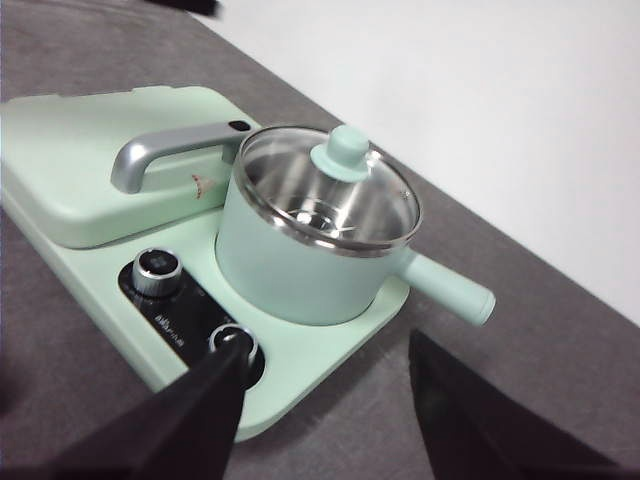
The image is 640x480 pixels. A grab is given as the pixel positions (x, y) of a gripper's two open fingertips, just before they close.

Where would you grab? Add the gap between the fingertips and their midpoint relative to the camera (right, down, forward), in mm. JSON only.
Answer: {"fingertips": [[133, 254], [177, 304]], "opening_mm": 58, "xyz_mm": [-129, 30, 336]}

